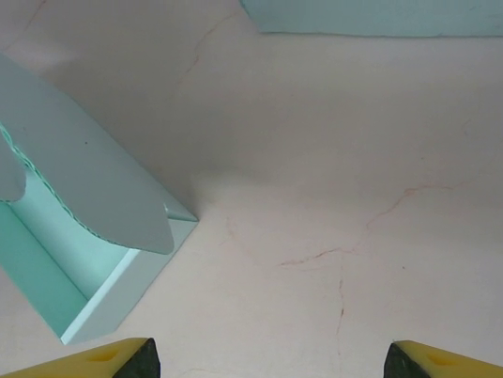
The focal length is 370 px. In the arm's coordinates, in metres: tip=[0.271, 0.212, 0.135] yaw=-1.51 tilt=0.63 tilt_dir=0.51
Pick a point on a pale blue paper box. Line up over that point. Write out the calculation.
Pale blue paper box: at (357, 18)
Spot straight below the gripper: (335, 304)
Offset right in the picture ≈ 0.016 m
Offset up in the picture ≈ 0.156 m
Picture right, in the arm's axes = (cos(yaw), sin(yaw)) = (cos(-1.51), sin(-1.51)) = (0.061, -0.998)
Picture up, in the arm's axes = (-sin(yaw), cos(yaw)) = (0.998, 0.061)
Move = offset right × picture right + offset up × picture up = 0.016 × (0.061, -0.998) + 0.156 × (0.998, 0.061) = (0.157, -0.006) m
Goal = tip + move = (0.271, 0.212) + (0.157, -0.006) = (0.428, 0.206) m
Length of the move = √(0.157² + (-0.006)²) = 0.157 m
Already lined up (within 0.02 m)? 0.157 ≥ 0.02, so no
